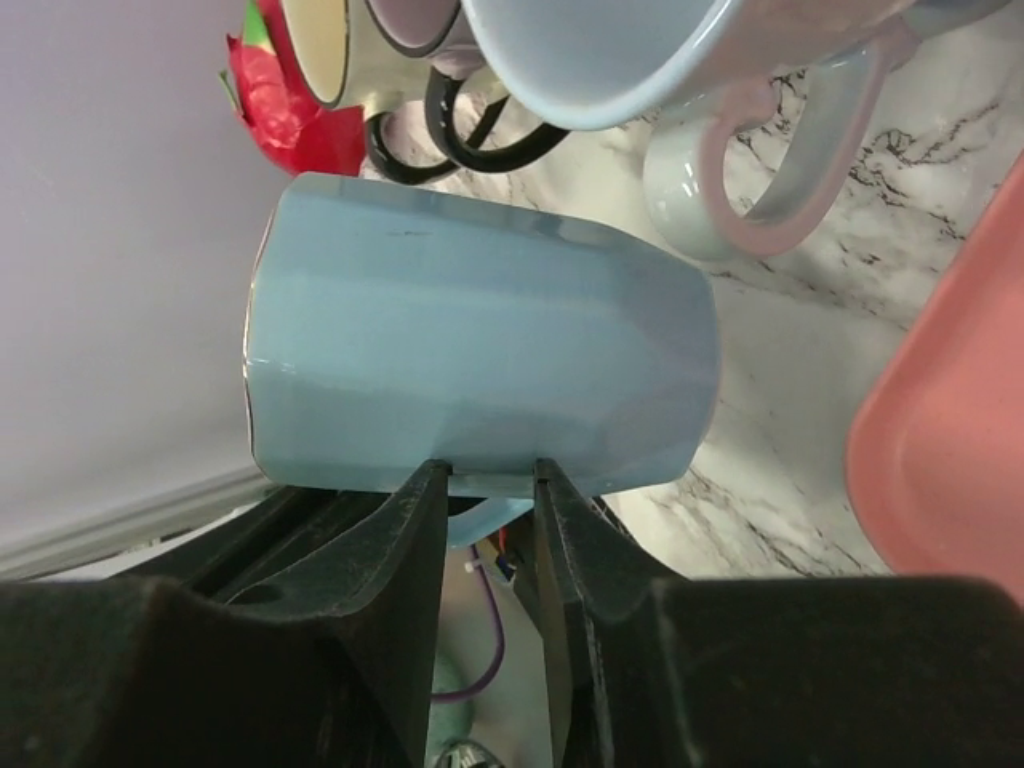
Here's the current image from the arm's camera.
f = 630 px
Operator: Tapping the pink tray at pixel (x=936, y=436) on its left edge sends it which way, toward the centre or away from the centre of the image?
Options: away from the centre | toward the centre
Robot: away from the centre
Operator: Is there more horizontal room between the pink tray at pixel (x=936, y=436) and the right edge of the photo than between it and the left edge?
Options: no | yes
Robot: no
